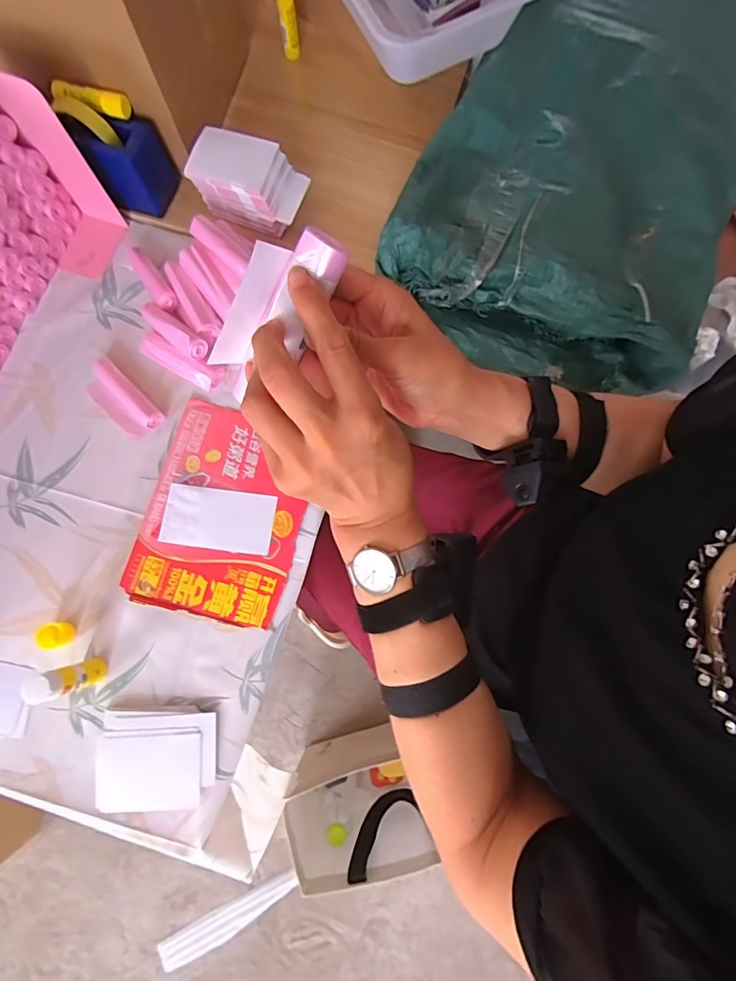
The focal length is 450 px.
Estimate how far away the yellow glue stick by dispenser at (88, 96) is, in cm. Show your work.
Edge pixels: (51, 92), (133, 109)
Physical size ≈ 11.1 cm
Size in the image = sqrt((133 - 51)^2 + (109 - 92)^2) = 84 px
Depth = focal length * physical size / size in the image = 450 * 11.1 / 84 = 59.5 cm
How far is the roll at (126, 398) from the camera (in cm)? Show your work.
Edge pixels: (93, 365), (156, 429)
Physical size ≈ 12.2 cm
Size in the image = sqrt((156 - 93)^2 + (429 - 365)^2) = 90 px
Depth = focal length * physical size / size in the image = 450 * 12.2 / 90 = 61.0 cm
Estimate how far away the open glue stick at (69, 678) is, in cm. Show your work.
Edge pixels: (21, 695), (108, 667)
Physical size ≈ 10.2 cm
Size in the image = sqrt((108 - 21)^2 + (695 - 667)^2) = 91 px
Depth = focal length * physical size / size in the image = 450 * 10.2 / 91 = 50.4 cm
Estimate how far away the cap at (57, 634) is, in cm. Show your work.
Edge pixels: (34, 640), (76, 630)
Physical size ≈ 5.4 cm
Size in the image = sqrt((76 - 34)^2 + (640 - 630)^2) = 43 px
Depth = focal length * physical size / size in the image = 450 * 5.4 / 43 = 56.5 cm
